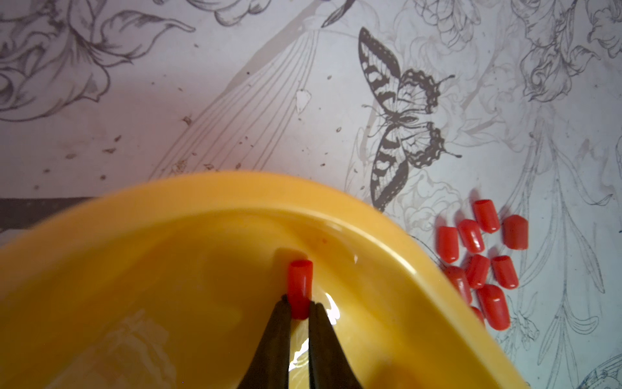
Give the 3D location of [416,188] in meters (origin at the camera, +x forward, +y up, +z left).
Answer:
(0.118, 0.001, -0.063)

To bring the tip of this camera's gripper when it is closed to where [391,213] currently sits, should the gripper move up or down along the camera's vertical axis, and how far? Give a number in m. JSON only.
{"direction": "up", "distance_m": 0.040}

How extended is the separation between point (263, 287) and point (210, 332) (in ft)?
0.081

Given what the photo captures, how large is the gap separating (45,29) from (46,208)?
2.30 inches

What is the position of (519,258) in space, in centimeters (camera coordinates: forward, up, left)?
(14.1, -4.1, -14.2)

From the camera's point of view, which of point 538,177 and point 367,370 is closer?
point 367,370

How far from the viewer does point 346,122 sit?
10.7 cm

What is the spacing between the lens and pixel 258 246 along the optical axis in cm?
8.8

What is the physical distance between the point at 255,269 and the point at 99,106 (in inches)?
3.19

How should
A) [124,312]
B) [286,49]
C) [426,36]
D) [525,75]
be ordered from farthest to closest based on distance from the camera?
[525,75]
[426,36]
[286,49]
[124,312]

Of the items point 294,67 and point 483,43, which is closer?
point 294,67

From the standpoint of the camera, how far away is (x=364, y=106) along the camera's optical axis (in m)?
0.110

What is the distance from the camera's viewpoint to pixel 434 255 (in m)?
0.120

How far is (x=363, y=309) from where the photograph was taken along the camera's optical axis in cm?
10.2

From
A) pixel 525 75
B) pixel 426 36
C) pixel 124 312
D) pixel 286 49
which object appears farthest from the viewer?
pixel 525 75

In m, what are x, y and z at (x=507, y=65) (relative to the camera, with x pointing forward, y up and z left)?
(0.139, 0.075, -0.133)

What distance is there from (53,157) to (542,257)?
10.43 inches

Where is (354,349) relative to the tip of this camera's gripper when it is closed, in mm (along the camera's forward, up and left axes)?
(7, -19, -25)

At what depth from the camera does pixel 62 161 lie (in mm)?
77

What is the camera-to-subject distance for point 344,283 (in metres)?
0.099

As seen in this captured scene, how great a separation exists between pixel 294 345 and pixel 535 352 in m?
0.172

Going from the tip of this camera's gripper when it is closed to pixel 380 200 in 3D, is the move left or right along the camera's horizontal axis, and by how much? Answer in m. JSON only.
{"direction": "right", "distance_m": 0.041}

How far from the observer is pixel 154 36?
0.085m

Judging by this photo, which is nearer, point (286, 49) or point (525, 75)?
point (286, 49)

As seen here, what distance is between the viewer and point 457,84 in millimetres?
127

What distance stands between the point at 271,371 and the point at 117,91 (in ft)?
0.338

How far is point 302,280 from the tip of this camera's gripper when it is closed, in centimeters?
2.0
